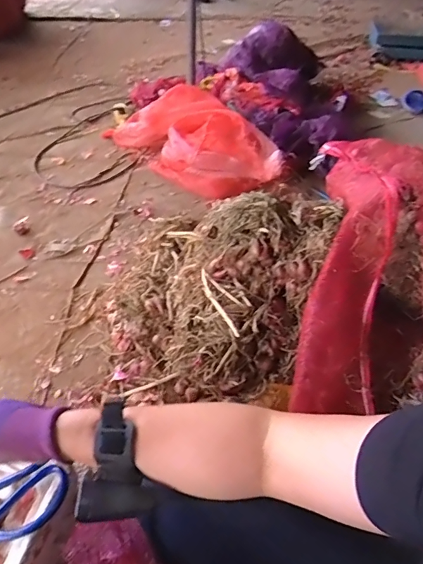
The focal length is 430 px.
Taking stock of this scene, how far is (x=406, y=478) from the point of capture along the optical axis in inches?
9.98

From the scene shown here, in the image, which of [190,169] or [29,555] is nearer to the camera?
[29,555]

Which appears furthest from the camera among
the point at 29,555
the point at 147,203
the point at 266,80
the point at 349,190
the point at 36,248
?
the point at 266,80

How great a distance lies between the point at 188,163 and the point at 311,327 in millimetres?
803

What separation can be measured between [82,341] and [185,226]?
406 millimetres

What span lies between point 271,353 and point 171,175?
0.87 m

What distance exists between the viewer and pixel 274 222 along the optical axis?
0.89 m

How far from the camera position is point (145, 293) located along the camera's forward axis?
1009 millimetres

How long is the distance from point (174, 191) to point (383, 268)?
811 mm

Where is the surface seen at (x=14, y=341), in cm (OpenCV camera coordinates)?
(-47.5, 14.3, 102.6)

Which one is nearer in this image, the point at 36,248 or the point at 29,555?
the point at 29,555

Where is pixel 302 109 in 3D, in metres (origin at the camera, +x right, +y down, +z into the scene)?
(0.370, -0.699, 1.733)

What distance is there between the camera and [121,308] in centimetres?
102.4

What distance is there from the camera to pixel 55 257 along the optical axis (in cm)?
123.4

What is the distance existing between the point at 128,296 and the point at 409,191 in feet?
2.17

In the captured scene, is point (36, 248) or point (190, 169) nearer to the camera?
point (36, 248)

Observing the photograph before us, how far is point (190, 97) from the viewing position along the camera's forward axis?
1613 mm

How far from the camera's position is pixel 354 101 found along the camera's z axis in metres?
2.22

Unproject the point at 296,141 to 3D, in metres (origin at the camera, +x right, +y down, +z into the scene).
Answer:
(0.323, -0.536, 1.628)

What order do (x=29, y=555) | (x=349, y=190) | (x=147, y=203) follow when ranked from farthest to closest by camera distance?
(x=147, y=203) > (x=349, y=190) > (x=29, y=555)

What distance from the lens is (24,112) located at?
6.130ft

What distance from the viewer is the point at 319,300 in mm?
880

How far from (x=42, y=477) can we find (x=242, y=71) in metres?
1.76
